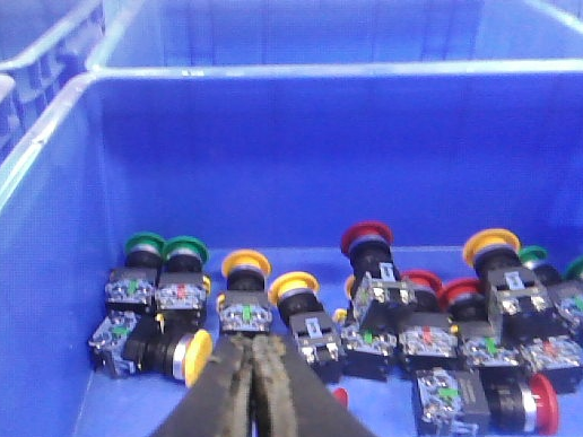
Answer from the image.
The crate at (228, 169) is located 13.2 inches from the end effector's fingertips.
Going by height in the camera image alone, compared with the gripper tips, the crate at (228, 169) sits higher.
